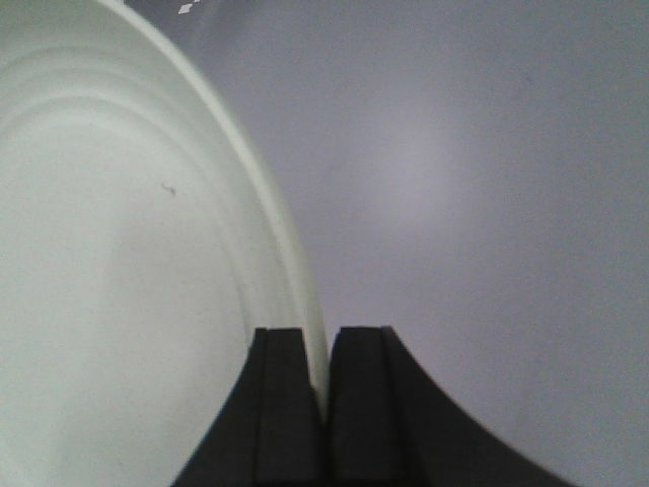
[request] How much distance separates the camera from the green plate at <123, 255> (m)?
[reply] 0.154m or so.
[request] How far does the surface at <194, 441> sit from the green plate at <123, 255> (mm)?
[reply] Around 59mm.
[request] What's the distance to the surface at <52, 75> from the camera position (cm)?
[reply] I'd estimate 15.1cm.
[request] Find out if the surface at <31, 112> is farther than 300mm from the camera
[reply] no
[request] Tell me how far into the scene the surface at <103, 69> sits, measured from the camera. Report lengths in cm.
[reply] It's roughly 14.1cm from the lens.
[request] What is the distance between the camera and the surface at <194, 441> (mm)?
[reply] Estimated at 140mm.
